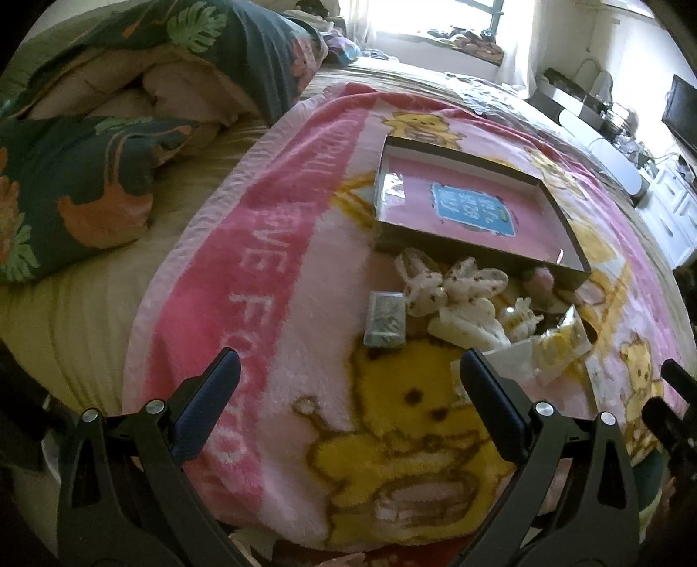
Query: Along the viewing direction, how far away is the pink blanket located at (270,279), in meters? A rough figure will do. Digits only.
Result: 0.25
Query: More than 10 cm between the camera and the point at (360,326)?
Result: Yes.
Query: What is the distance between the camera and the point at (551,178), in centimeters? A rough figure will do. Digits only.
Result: 48
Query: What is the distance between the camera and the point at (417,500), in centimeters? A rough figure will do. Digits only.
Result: 14
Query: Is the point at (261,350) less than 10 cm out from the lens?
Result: No.
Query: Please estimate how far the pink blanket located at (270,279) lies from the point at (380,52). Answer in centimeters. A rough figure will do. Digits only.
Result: 267
